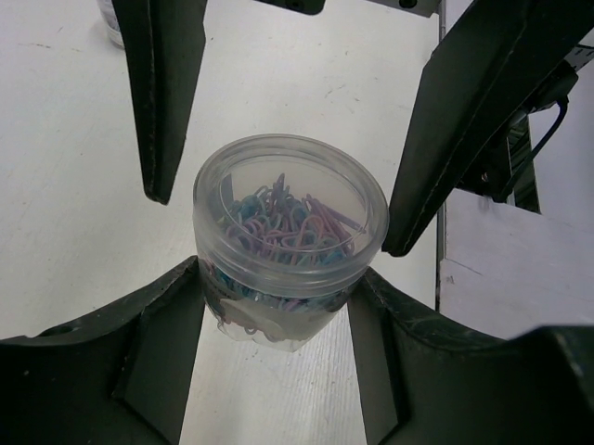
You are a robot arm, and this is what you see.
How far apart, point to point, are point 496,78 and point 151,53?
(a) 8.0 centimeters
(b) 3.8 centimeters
a
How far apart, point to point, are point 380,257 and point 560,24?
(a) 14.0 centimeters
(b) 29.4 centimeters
b
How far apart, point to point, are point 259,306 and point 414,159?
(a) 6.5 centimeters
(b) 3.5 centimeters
a
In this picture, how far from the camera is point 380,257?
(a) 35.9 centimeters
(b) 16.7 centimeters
a
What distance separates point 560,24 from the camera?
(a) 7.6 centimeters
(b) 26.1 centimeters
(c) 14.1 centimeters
a
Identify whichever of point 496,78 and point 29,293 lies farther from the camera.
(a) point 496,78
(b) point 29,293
b
